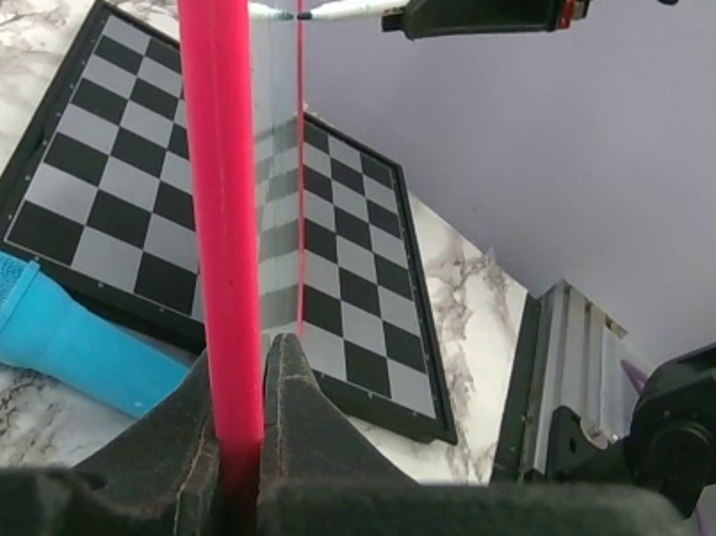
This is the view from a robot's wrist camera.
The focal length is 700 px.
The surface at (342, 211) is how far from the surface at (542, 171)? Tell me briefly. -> ~25.3cm
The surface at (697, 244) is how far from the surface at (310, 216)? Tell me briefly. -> ~40.6cm
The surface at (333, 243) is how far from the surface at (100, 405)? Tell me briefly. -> ~23.7cm
